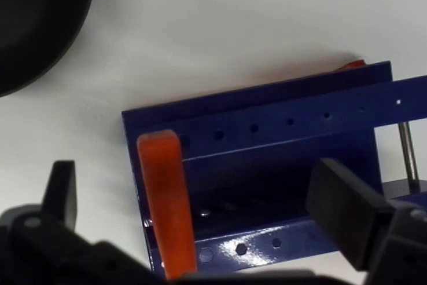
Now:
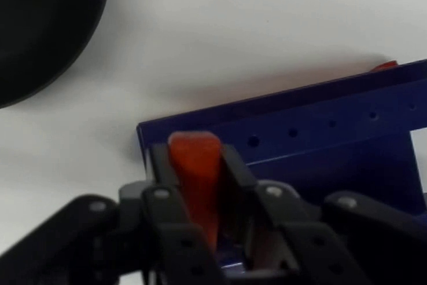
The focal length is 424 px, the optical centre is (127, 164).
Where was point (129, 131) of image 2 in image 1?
[114, 118]
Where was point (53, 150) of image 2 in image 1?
[44, 135]
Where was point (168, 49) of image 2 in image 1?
[152, 43]
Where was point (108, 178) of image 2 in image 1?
[93, 158]
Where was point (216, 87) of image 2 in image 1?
[195, 80]
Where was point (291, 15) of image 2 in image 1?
[268, 13]
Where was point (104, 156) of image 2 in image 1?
[90, 142]
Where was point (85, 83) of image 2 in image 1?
[74, 73]
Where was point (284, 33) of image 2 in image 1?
[261, 30]
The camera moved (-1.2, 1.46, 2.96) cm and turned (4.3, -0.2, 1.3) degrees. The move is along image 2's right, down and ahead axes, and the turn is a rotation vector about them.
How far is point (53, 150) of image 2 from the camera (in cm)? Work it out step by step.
Match in image 1: (44, 135)
Lens distortion: small
Corrected for the turn = (44, 135) rotated by (-4.3, 0.2, -1.3) degrees = (45, 169)
Disparity in y = 169 - 150 = 19 px
Pixels from centre = 169 - 164 = 5 px
Depth = (focal length * move down - pixels from centre * move ahead) / disparity = (424 * 1.46 - 5 * 2.96) / 19 = (619.04 - 14.8) / 19 = 604.24 / 19 = 31.8 cm
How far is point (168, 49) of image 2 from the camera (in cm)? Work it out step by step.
Match in image 1: (152, 43)
Lens distortion: small
Corrected for the turn = (152, 43) rotated by (-4.3, 0.2, -1.3) degrees = (151, 76)
Disparity in y = 76 - 49 = 27 px
Pixels from centre = 76 - 164 = -88 px
Depth = (focal length * move down - pixels from centre * move ahead) / disparity = (424 * 1.46 - (-88) * 2.96) / 27 = (619.04 - (-260.48)) / 27 = 879.52 / 27 = 32.6 cm
